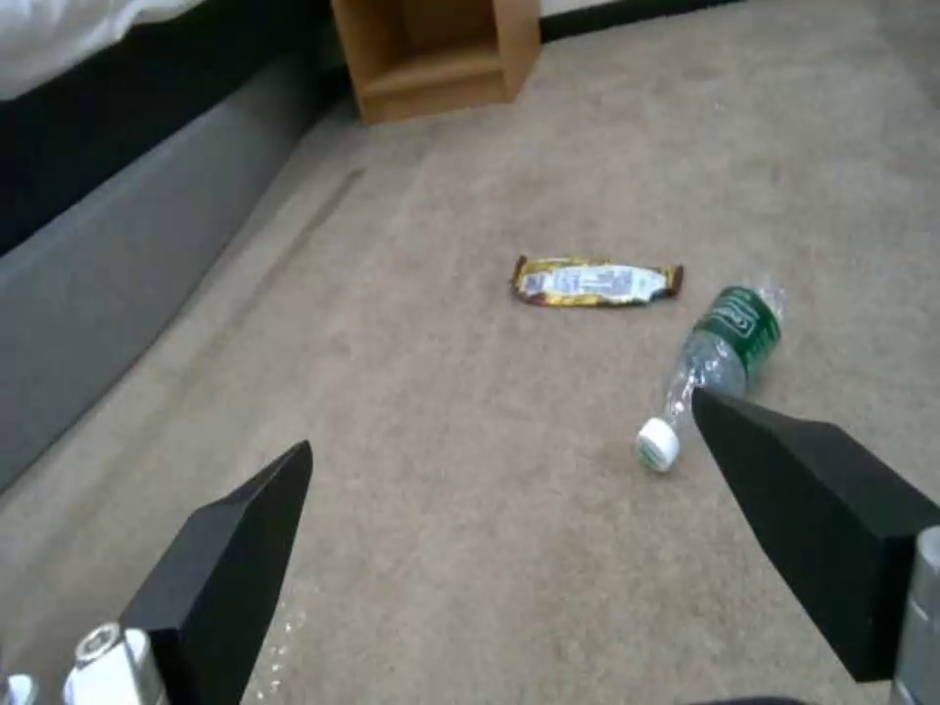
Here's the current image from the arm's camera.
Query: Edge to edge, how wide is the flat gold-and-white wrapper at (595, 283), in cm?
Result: 5.4
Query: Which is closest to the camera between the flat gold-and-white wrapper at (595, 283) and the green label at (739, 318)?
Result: green label
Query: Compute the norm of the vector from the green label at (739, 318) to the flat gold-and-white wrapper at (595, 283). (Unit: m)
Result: 0.182
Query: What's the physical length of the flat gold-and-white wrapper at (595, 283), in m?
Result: 0.198
